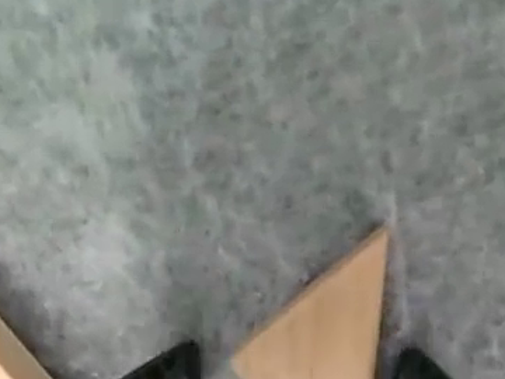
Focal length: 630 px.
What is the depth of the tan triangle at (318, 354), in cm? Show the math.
Physical size ≈ 2.3 cm
Edges: (245, 346), (374, 361)
Size in pixels = √((374 - 245)² + (361 - 346)²) = 130 px
Distance from the camera = focal length × physical size / size in pixels = 630 × 2.3 / 130 = 11.1 cm
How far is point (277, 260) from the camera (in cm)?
11.2
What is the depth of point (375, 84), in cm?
9.9
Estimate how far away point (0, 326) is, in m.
0.114
